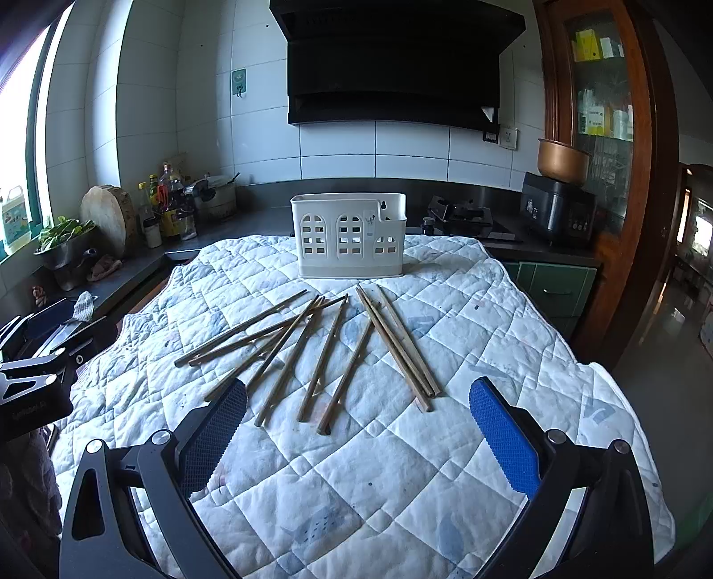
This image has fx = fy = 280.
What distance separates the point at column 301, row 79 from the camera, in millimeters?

Roughly 805 mm from the viewpoint.

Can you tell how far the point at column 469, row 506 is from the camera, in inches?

6.2 in or so.

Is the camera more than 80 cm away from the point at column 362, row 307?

No.

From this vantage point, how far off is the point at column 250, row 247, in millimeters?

Its depth is about 644 mm.

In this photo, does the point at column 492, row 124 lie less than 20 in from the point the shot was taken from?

No.

